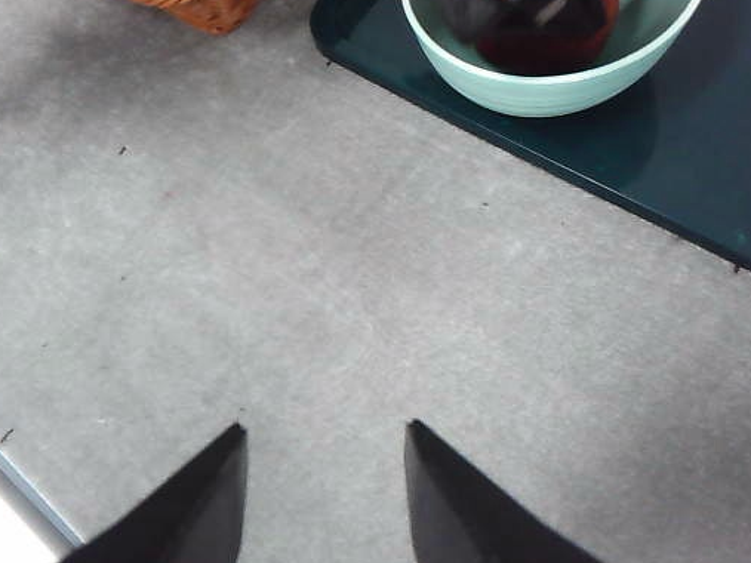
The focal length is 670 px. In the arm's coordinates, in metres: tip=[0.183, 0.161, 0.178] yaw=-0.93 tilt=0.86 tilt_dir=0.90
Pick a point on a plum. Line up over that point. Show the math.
Plum: pixel (557, 52)
Where the gripper would land: (436, 531)
Offset right in the picture: about 0.068 m
Offset up in the picture: about 0.188 m
Picture right, in the arm's axes = (cos(yaw), sin(yaw)) = (cos(-0.93), sin(-0.93)) = (0.598, -0.802)
Picture up, in the arm's axes = (-sin(yaw), cos(yaw)) = (0.802, 0.598)
Move = offset right * picture right + offset up * picture up = 0.068 * (0.598, -0.802) + 0.188 * (0.802, 0.598) = (0.191, 0.058) m
Goal = tip + move = (0.183, 0.161) + (0.191, 0.058) = (0.374, 0.219) m
Distance to move = sqrt(0.191^2 + 0.058^2) = 0.200 m
Lined up to begin with (within 0.02 m)? 0.200 >= 0.02, so no
